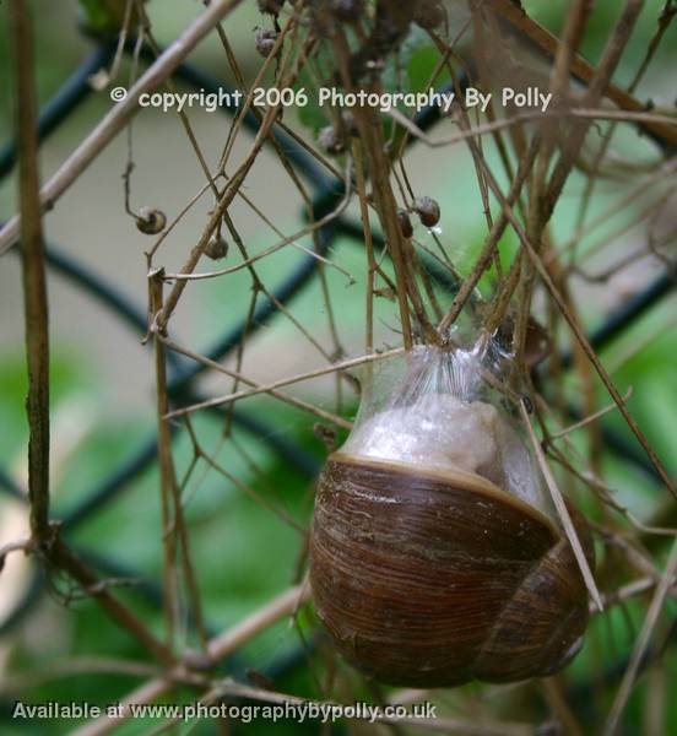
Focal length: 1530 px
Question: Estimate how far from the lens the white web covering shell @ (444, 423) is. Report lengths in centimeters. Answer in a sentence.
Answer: The camera sees the white web covering shell @ (444, 423) at a depth of 15.9 centimeters.

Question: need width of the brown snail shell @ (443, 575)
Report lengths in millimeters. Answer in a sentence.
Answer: The true width of the brown snail shell @ (443, 575) is 29 millimeters.

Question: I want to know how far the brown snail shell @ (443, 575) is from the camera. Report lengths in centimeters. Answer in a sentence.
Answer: Measured from the camera, the brown snail shell @ (443, 575) is 15.1 centimeters away.

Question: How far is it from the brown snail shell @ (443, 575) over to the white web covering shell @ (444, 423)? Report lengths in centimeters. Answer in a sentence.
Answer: The white web covering shell @ (444, 423) lies at a distance from the brown snail shell @ (443, 575) of about 1.7 centimeters.

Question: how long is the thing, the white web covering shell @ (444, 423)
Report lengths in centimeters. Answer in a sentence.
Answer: The longest side of the white web covering shell @ (444, 423) is approximately 2.4 centimeters.

